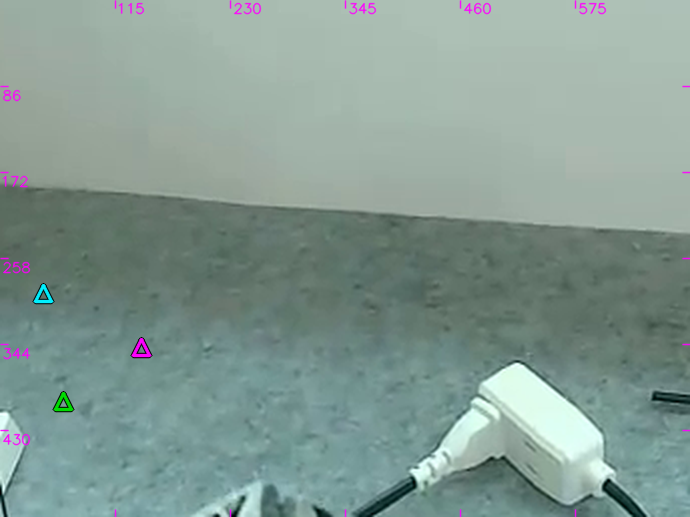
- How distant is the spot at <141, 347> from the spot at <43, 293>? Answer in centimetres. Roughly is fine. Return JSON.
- {"value_cm": 8}
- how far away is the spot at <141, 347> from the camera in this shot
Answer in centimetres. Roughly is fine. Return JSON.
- {"value_cm": 46}
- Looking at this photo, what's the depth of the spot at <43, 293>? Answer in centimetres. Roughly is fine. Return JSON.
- {"value_cm": 50}
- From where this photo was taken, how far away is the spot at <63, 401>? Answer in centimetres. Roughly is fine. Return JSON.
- {"value_cm": 44}
